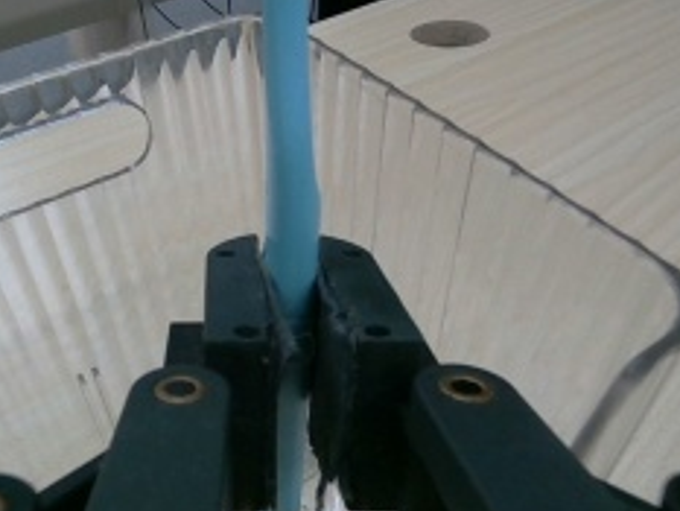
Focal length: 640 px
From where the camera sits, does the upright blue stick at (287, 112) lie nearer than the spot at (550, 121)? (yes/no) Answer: Yes.
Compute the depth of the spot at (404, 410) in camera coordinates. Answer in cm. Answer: About 7.9 cm.
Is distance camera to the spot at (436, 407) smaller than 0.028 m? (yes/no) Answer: No.
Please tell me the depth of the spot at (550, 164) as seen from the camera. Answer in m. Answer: About 0.296 m.
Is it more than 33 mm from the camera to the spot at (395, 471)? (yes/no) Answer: Yes.
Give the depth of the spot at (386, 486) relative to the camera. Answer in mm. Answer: About 82 mm.
